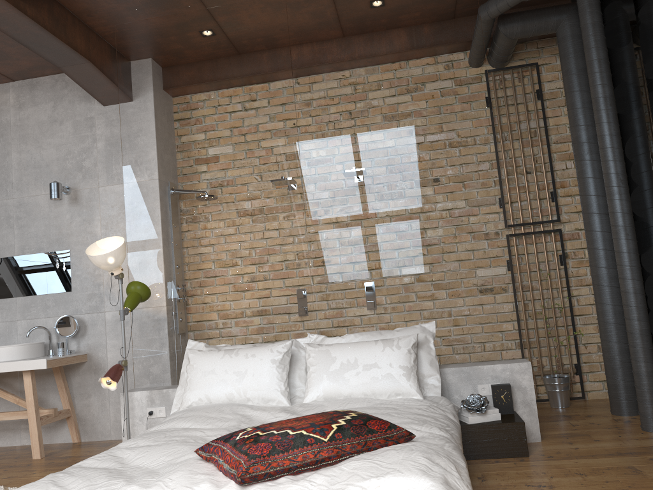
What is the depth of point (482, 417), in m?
3.423
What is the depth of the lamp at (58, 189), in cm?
507.0
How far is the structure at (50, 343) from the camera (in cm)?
493.7
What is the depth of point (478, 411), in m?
3.431
